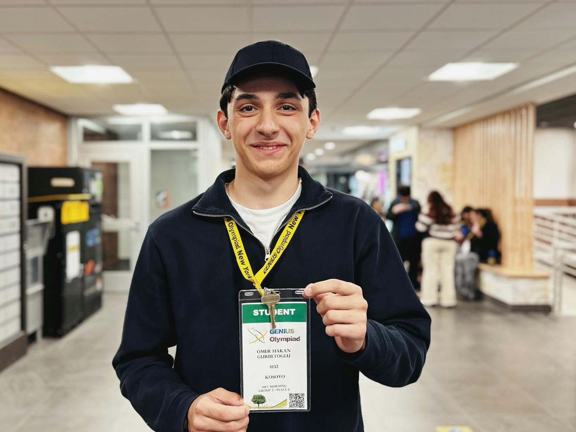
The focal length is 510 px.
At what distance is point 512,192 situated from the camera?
7.74 meters

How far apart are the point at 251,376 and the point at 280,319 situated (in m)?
0.13

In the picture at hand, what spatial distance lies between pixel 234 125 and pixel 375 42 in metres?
3.51

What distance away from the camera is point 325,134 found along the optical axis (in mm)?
12514

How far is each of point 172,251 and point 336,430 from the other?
562 millimetres

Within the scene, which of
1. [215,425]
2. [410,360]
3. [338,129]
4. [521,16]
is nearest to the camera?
[215,425]

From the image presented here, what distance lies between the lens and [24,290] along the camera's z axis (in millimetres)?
4877

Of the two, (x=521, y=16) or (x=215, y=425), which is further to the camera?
(x=521, y=16)

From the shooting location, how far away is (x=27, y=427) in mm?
3427

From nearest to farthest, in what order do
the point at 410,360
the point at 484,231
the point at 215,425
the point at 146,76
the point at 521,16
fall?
1. the point at 215,425
2. the point at 410,360
3. the point at 521,16
4. the point at 146,76
5. the point at 484,231

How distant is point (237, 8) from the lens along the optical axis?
11.4 feet

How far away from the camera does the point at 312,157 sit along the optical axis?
75.6 feet

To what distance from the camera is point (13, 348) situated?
472cm

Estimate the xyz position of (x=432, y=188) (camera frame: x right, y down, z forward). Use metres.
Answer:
(2.79, -0.54, 10.15)

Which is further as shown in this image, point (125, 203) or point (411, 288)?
point (125, 203)

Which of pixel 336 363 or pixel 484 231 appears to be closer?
pixel 336 363

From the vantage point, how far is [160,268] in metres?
1.21

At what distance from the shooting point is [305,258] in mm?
1194

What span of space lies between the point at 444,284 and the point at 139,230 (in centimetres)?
479

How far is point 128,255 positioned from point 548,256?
7.73 m

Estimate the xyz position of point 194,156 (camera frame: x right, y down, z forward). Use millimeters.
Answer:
(-1605, -1030, 8595)

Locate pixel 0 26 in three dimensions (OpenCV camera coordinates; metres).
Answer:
(-2.19, -1.44, 3.65)

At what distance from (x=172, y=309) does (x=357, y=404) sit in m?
0.50
